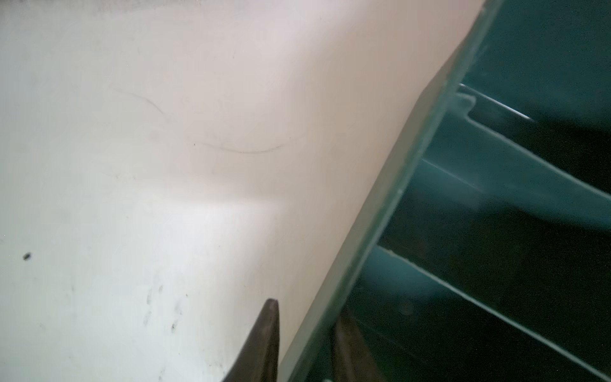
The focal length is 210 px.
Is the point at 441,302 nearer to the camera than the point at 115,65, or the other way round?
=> the point at 441,302
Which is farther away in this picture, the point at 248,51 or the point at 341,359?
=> the point at 248,51
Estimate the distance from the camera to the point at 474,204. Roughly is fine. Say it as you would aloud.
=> fourteen centimetres
